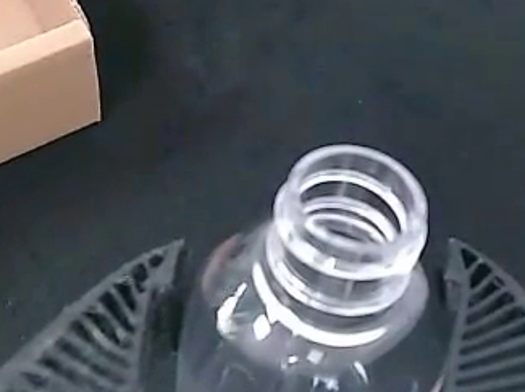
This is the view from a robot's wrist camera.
<question>is the spot at (176, 47) closer than 60 cm to the camera
True or false?</question>
<answer>true</answer>
<question>is the spot at (102, 274) closer than 18 cm to the camera
True or false?</question>
<answer>false</answer>
<question>is the spot at (222, 15) closer than 40 cm to the camera
True or false?</question>
<answer>true</answer>
